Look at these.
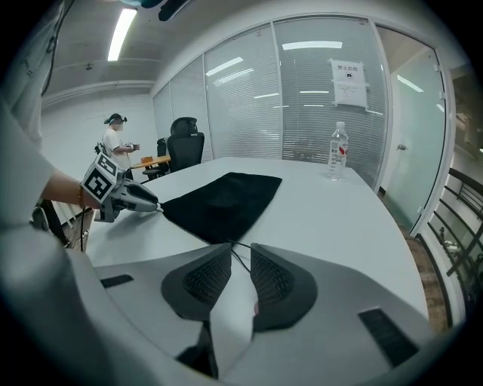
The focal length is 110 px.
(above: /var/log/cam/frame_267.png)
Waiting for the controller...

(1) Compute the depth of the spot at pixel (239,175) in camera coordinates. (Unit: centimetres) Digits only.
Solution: 48.0
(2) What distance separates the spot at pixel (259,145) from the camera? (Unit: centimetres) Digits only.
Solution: 130.6
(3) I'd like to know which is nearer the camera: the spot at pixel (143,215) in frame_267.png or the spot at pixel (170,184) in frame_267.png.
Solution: spot at pixel (143,215) in frame_267.png
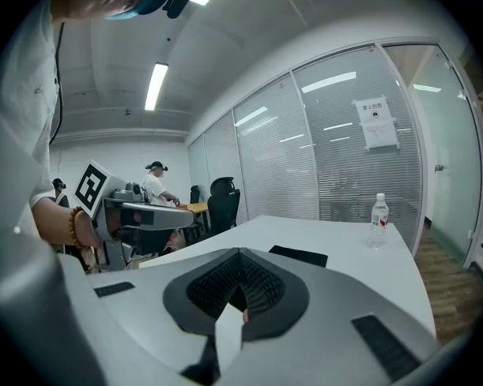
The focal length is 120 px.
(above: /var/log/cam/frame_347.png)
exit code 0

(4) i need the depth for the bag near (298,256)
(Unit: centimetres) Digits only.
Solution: 42.2
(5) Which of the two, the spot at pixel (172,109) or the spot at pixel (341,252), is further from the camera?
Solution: spot at pixel (172,109)
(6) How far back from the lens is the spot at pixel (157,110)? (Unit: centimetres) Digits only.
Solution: 203.2
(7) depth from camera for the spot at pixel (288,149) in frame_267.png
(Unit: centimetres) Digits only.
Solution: 116.3
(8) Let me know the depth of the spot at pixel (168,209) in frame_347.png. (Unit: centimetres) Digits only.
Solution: 14.7
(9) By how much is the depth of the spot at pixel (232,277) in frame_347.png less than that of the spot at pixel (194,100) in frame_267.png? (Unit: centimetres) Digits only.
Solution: 141.0
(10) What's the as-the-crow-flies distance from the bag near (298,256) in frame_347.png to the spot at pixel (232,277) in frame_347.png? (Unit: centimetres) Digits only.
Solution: 45.1
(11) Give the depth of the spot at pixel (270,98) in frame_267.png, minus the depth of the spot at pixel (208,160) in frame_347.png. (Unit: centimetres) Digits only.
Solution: -154.4
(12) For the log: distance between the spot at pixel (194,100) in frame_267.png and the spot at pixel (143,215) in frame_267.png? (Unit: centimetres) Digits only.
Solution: 204.2
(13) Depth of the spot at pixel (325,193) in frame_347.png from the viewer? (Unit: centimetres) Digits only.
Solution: 108.6
